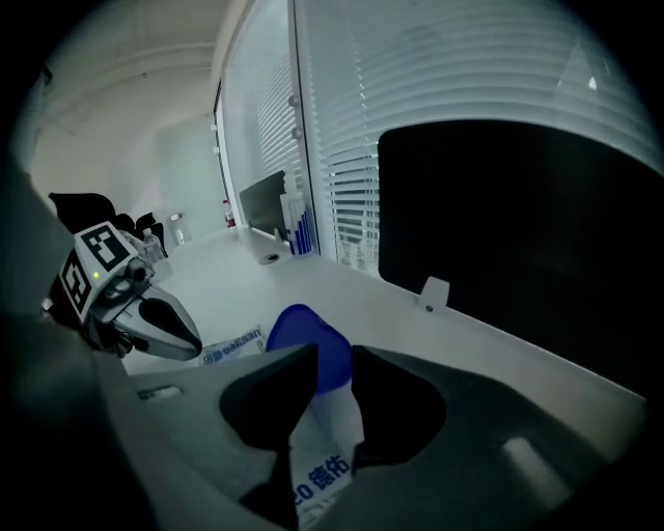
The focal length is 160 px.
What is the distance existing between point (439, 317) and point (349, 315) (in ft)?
0.461

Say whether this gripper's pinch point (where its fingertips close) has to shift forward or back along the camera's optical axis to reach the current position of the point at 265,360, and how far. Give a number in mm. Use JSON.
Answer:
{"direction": "back", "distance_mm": 39}

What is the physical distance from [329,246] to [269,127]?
1.656 ft

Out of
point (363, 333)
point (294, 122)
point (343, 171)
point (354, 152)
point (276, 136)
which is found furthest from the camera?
point (276, 136)

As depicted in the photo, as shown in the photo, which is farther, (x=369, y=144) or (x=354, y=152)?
(x=354, y=152)

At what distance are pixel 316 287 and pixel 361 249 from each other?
12.8 centimetres

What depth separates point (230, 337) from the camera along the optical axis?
208 millimetres

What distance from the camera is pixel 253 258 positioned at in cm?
48.4

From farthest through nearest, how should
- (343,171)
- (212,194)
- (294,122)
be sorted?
(212,194) → (294,122) → (343,171)

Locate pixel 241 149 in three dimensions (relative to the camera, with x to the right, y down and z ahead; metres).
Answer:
(-0.551, -0.684, 0.738)

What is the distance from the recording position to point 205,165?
1.470 meters

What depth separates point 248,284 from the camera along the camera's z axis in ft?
1.132

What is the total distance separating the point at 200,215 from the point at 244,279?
2.099 meters

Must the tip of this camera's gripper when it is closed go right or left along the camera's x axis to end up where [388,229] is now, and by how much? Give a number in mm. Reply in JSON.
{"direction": "right", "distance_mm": 92}

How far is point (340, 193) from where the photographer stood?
1.110 feet

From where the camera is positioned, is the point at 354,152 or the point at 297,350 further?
the point at 354,152

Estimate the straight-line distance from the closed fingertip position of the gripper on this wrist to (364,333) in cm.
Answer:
12.0

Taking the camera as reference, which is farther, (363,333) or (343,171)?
(343,171)

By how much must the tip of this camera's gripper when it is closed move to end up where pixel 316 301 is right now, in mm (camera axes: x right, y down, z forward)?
(-22, 15, 171)

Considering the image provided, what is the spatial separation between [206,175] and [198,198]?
31.3 cm

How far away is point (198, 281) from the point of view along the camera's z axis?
38.1 cm

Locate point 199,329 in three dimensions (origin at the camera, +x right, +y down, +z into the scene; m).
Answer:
(-0.241, 0.119, 0.221)

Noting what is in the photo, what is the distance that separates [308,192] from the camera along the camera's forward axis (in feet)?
1.272

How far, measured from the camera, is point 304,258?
44.4 cm

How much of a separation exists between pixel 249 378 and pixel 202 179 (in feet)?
8.075

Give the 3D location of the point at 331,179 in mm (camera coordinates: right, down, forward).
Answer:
(-4, -196, 341)

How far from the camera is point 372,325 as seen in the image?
0.713ft
